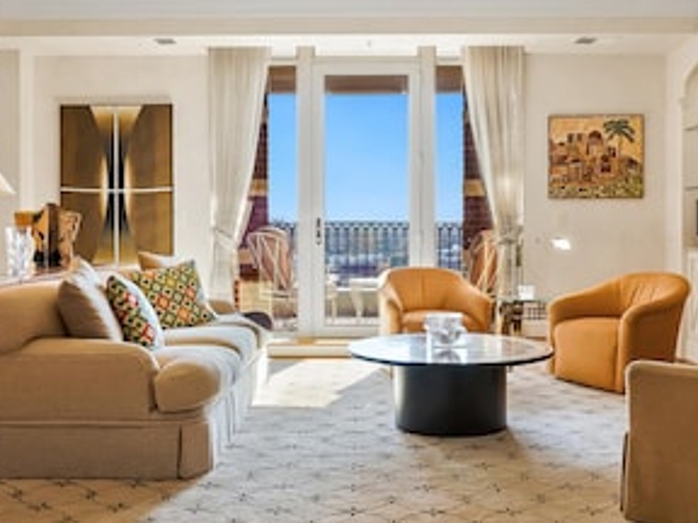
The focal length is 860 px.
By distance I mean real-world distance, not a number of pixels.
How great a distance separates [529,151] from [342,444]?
4.13 m

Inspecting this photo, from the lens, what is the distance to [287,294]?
25.5 feet

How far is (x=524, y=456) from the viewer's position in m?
4.08

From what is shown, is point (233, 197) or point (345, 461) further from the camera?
point (233, 197)

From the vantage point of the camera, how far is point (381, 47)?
7.15 m

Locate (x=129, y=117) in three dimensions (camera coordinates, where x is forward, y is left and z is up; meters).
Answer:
(7.71, 1.97, 1.30)

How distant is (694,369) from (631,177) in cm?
480

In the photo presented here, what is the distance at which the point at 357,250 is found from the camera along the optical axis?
7.72 m

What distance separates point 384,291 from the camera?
629 centimetres

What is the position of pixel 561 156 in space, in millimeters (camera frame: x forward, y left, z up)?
(7589, -1879, 937)

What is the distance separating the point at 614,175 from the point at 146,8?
4179 mm

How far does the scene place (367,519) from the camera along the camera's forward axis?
3280 mm

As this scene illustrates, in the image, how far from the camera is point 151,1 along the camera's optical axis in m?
6.52

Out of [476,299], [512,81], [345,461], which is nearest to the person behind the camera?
[345,461]

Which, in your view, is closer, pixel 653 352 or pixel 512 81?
pixel 653 352

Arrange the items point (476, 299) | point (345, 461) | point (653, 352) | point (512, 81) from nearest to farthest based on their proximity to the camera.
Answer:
1. point (345, 461)
2. point (653, 352)
3. point (476, 299)
4. point (512, 81)

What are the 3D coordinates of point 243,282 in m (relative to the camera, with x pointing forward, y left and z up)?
(7.76, 0.95, -0.18)

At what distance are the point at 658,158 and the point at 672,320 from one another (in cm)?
275

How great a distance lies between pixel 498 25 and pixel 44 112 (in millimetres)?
4038

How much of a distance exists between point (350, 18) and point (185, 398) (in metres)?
3.80

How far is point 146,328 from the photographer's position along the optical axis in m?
4.12

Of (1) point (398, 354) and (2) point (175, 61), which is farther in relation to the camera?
(2) point (175, 61)

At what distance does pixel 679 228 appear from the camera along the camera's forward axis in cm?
723
